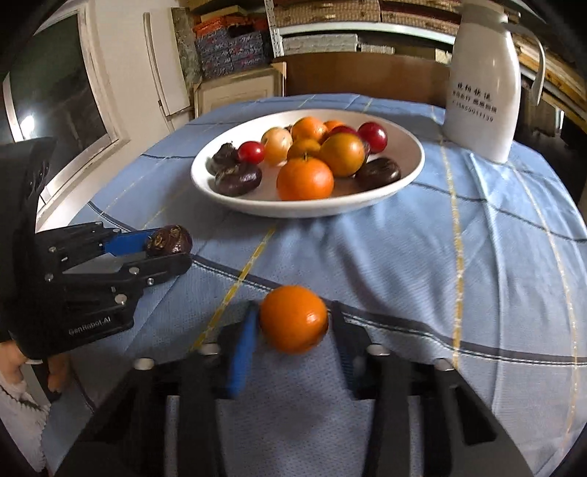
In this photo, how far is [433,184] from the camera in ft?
0.69

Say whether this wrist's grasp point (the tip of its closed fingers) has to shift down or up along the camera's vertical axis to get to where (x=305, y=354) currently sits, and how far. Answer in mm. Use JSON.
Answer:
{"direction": "down", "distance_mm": 23}

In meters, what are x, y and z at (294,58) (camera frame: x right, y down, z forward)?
(-0.008, -1.000, 0.862)

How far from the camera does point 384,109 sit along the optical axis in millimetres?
403

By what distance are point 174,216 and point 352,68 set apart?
3.610 ft

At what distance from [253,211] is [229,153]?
0.11 metres

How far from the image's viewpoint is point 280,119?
12.15 inches

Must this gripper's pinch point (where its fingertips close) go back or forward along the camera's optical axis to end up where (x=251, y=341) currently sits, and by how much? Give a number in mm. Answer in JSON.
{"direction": "back", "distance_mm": 35}

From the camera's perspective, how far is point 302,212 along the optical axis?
0.505 ft

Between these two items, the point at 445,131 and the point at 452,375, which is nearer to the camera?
the point at 452,375

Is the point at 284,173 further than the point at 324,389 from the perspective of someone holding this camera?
Yes

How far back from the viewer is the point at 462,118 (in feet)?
0.79

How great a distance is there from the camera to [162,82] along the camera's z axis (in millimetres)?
921

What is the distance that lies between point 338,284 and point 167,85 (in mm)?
1566

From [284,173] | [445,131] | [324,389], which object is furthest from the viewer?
[445,131]

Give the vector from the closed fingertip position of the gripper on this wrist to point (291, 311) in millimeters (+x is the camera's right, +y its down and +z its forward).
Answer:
(-3, -7, -22)

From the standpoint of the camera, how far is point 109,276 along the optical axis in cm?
9.7

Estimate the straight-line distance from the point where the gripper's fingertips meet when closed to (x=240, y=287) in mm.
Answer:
48

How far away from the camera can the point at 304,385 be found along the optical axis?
0.352 feet

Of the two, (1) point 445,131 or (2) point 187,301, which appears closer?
(2) point 187,301

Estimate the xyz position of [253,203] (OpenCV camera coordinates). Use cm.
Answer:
(-2.9, -3.2, 15.1)

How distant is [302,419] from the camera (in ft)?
0.31

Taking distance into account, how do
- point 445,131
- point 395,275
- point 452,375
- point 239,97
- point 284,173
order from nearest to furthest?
point 452,375, point 395,275, point 284,173, point 445,131, point 239,97

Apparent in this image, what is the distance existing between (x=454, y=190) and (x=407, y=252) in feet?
0.40

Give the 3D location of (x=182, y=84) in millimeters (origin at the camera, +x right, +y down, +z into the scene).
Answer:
(-741, -1091, 1048)

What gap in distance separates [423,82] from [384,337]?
1.15m

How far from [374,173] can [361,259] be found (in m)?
0.07
